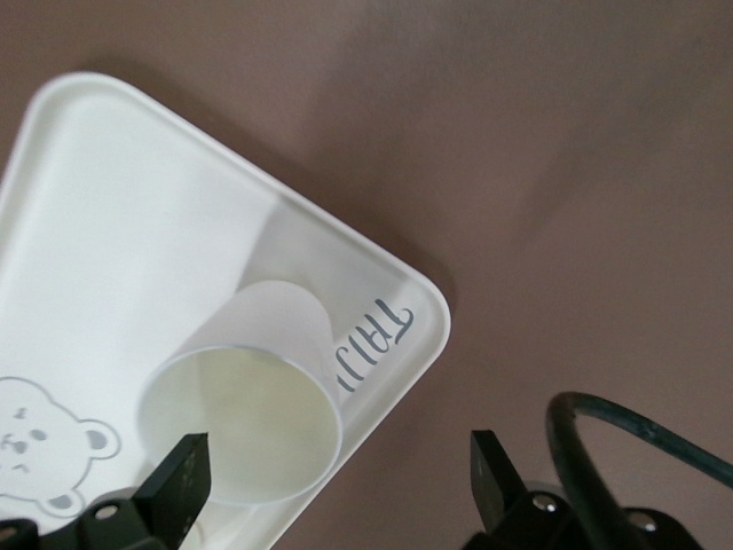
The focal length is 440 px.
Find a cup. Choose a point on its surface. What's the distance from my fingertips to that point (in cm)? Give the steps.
Where the fingertips would meet: pixel (339, 438), depth ≈ 16.4 cm
Cup: pixel (289, 449), depth ≈ 18.5 cm
Ahead = object depth - fingertip depth = 18.5 - 16.4 = 2.1 cm
Right of the fingertips ≈ -2.3 cm
Down from the fingertips ≈ 1.3 cm
Total distance = √(ahead² + right² + down²) = √(2.1² + (-2.3)² + 1.3²) = 3.4 cm
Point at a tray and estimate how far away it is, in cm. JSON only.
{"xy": [135, 222], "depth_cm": 22.1}
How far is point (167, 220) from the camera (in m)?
0.22
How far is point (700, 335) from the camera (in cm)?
25.0
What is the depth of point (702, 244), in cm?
23.0
